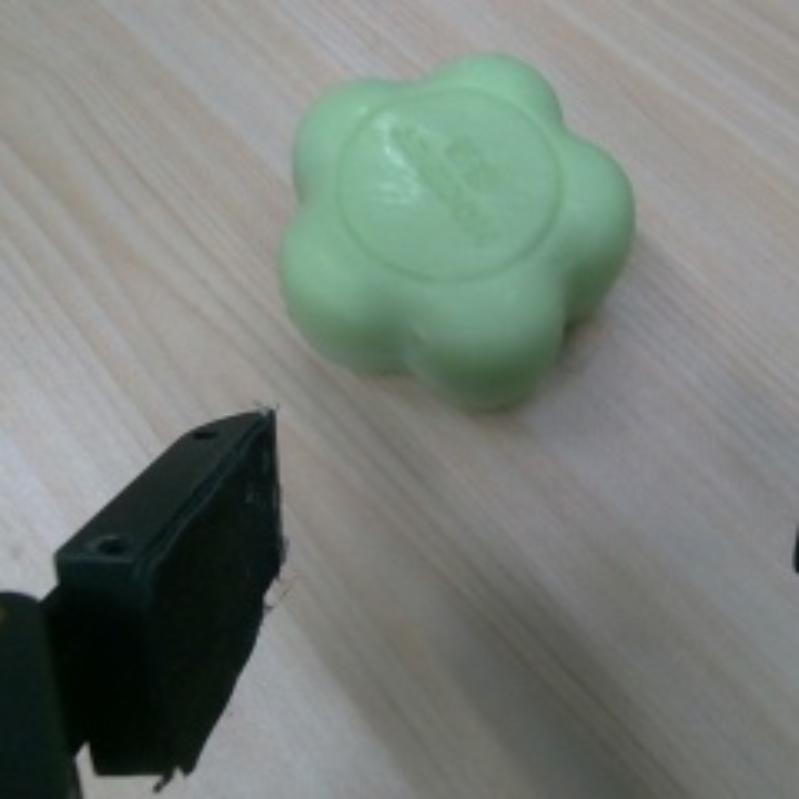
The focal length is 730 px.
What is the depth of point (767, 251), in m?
0.162
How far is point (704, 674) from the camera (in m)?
0.136
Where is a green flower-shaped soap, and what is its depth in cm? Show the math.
Pixel: (457, 241)
Edges: (297, 170), (613, 272)
Size in the image = √((613 - 297)² + (272 - 170)²) = 332 px
True size ≈ 6.0 cm
Depth = focal length · true size / size in the image = 730 · 6.0 / 332 = 13.2 cm
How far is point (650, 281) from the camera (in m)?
0.159
